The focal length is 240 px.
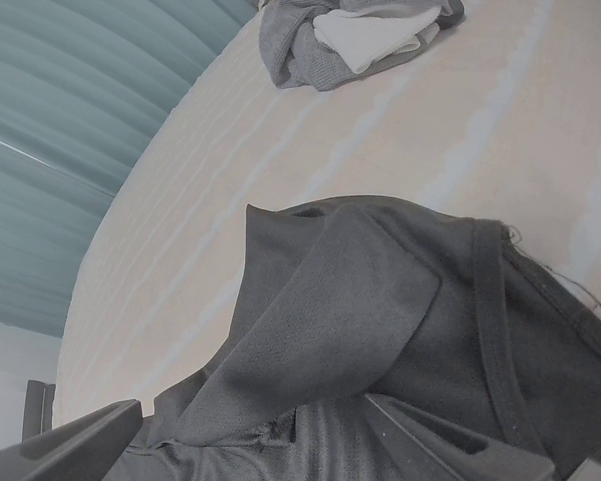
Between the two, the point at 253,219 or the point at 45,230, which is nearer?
the point at 253,219

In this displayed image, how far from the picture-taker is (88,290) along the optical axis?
0.552 metres

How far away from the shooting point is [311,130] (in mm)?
214

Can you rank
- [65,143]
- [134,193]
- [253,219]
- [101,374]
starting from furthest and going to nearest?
[65,143] > [134,193] > [101,374] > [253,219]

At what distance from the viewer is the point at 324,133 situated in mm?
203

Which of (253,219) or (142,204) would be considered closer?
(253,219)

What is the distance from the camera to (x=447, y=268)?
97 mm

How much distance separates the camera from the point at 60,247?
1.124 m

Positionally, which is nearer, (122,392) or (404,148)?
(404,148)

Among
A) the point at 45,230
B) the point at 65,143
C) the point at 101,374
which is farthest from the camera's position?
the point at 45,230

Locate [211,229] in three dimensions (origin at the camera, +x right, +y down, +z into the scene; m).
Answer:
(-0.090, -0.013, 0.238)

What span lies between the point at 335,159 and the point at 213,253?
134 millimetres

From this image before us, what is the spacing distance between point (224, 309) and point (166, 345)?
0.302 feet

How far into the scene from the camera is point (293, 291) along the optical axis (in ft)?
0.379

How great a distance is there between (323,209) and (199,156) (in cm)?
29.9

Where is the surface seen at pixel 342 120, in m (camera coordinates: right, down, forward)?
(0.038, -0.100, 0.197)

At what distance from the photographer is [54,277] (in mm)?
1173

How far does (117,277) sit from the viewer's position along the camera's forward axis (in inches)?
15.07

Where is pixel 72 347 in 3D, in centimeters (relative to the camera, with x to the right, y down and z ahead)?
(-66.6, 30.0, 45.9)

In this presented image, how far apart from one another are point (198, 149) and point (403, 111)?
13.04 inches

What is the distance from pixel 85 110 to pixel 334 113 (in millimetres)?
1406

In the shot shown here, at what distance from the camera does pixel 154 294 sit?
0.255 metres

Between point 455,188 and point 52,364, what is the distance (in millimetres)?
2690
